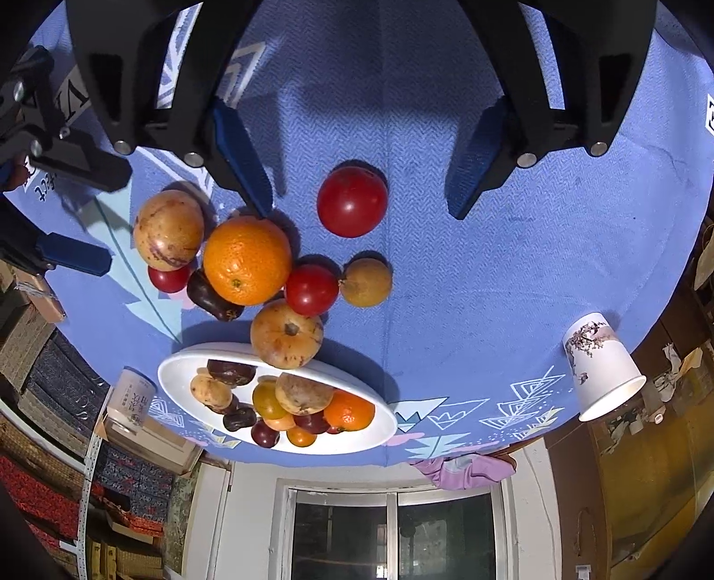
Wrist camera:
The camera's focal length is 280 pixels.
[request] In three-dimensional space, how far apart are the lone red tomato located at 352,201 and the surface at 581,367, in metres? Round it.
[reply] 0.23 m
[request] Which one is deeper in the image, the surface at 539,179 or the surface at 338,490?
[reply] the surface at 338,490
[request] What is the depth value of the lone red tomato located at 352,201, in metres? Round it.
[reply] 0.11 m
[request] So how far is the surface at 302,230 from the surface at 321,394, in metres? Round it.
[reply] 0.12 m
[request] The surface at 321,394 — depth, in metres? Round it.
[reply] 0.19 m
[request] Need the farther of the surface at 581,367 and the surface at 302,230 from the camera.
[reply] the surface at 581,367
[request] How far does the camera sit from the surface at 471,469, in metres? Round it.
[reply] 0.82 m
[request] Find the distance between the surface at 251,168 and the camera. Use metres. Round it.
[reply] 0.09 m
